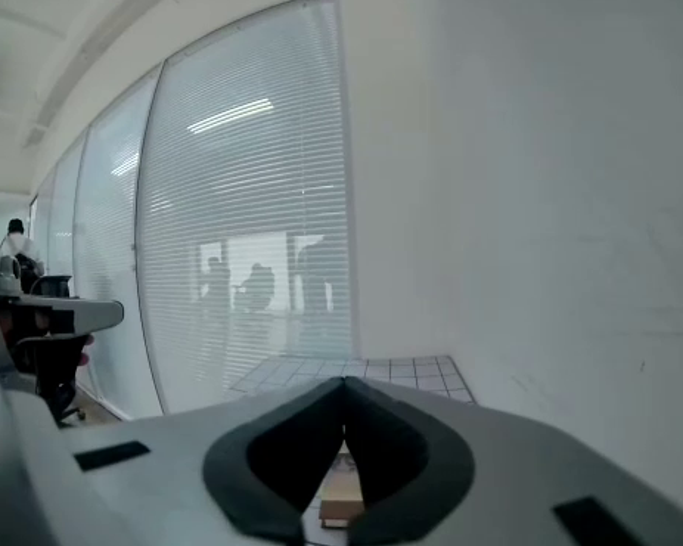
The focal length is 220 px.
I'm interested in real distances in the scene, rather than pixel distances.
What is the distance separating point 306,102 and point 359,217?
0.472m

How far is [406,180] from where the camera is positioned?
60.6 centimetres

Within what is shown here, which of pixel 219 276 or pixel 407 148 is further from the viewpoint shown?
pixel 219 276

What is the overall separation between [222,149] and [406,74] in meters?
0.726

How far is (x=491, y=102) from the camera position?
26.5cm

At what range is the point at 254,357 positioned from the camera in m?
0.767

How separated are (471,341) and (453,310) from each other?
15.0 centimetres

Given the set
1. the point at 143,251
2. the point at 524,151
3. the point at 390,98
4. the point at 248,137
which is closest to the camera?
the point at 524,151

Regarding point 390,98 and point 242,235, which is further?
point 242,235

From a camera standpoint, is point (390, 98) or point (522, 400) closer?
point (522, 400)

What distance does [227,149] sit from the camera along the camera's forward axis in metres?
0.740

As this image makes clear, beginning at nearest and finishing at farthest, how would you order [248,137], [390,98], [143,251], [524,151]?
[524,151]
[390,98]
[248,137]
[143,251]

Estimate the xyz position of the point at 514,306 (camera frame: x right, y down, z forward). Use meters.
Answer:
(0.255, 0.050, 0.278)

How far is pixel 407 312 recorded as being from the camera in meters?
0.628

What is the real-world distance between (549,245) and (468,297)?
0.299 meters

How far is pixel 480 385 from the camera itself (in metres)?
0.379

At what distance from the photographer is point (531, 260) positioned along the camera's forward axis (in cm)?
23.3

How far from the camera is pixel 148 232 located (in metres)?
0.846

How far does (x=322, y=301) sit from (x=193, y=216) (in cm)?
62.8

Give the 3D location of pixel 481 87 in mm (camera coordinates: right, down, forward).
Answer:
(246, -327, 282)

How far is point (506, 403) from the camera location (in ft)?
0.890

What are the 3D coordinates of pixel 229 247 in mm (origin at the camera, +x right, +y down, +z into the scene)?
(-413, -95, 768)

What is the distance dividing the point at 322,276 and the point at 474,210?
46.7 cm
